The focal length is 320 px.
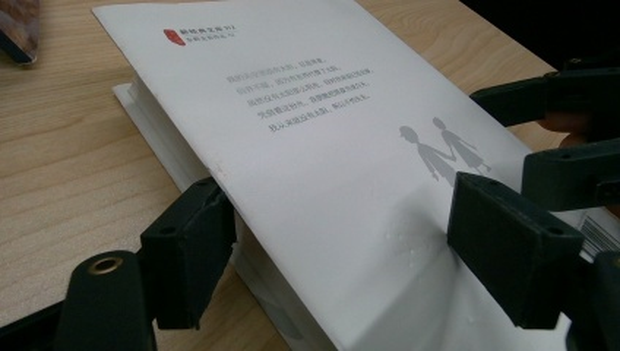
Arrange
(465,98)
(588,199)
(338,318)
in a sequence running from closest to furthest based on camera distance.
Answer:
(338,318), (588,199), (465,98)

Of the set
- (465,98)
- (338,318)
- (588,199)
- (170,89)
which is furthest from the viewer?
(465,98)

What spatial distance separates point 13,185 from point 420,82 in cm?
17.2

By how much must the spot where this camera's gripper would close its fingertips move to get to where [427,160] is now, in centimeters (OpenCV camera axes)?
(3.3, -1.3, 0.1)

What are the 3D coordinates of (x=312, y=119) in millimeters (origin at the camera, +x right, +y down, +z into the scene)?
(0, -19, 105)

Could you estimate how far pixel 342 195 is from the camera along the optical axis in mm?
91

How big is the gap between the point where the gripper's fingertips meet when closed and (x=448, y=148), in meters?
0.051

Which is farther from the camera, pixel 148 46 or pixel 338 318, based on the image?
pixel 148 46

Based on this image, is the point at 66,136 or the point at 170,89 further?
the point at 66,136

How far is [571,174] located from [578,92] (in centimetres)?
8.1

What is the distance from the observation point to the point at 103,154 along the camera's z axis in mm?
122

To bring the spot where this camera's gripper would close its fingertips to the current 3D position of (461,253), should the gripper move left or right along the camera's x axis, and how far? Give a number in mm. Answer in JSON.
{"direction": "right", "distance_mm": 32}

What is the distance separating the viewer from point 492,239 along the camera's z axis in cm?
7.4

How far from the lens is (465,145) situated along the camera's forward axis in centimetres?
13.5

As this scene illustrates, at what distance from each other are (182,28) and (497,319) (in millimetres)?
133

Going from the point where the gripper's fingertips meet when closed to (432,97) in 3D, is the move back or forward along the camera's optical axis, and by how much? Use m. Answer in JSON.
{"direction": "forward", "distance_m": 0.041}

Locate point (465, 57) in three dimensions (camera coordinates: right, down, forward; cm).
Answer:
(15.0, -11.5, 30.6)

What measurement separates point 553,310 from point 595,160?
0.074 meters

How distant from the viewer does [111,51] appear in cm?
15.6

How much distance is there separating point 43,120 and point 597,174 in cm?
20.4

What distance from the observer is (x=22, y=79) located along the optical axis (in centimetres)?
12.9

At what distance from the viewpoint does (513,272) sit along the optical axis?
6.7 cm

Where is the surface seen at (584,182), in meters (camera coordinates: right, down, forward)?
(0.096, 0.002, 0.110)

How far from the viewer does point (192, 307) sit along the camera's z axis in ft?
0.213

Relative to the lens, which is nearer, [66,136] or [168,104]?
[168,104]

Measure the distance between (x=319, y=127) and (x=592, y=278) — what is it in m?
0.075

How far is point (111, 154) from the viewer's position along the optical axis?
0.123m
